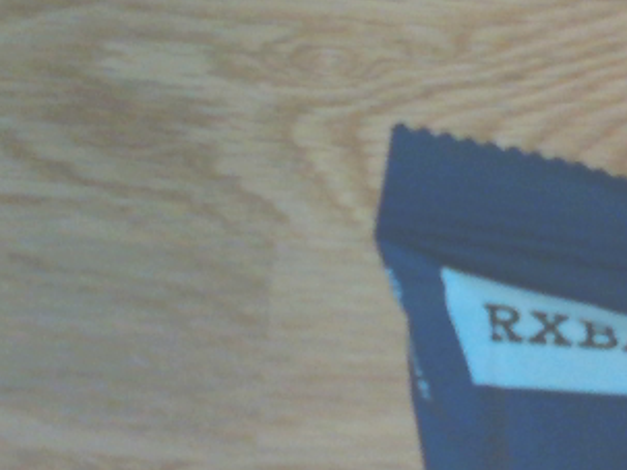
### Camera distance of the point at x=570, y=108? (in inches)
10.0

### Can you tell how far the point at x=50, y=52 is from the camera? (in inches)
10.1

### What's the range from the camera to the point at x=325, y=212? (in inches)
10.0

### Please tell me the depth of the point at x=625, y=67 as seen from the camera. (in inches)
10.1

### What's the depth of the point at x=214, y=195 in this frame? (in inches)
10.0

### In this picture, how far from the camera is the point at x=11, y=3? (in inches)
10.1

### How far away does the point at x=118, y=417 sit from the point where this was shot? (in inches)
9.9

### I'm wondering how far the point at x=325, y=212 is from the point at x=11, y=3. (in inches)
3.0

